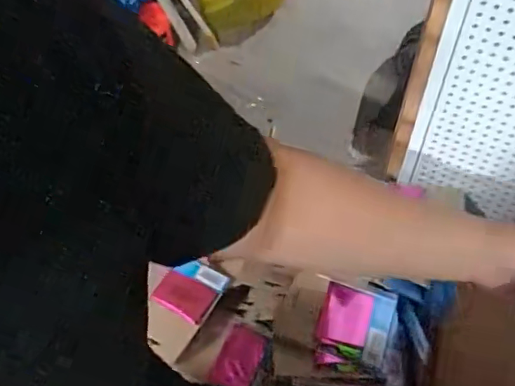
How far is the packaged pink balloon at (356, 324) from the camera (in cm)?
71.1
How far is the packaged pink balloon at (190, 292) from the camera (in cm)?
79.1
